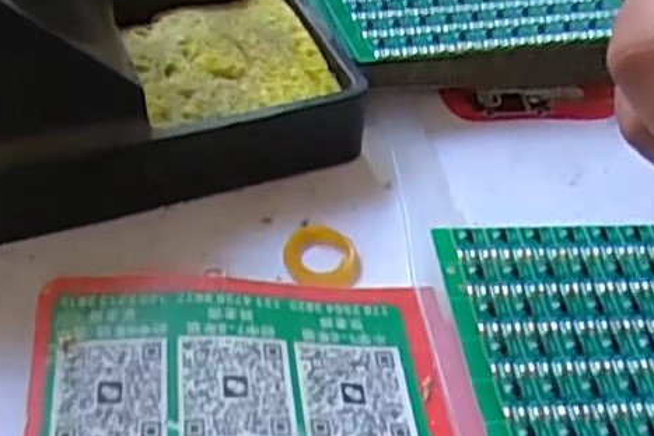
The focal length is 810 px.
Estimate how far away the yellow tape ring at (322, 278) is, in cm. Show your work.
Edges: (282, 259), (360, 259)
Physical size ≈ 2.0 cm
Apparent size = 360 - 282 = 78 px
Depth = focal length * physical size / apparent size = 810 * 2.0 / 78 = 20.8 cm
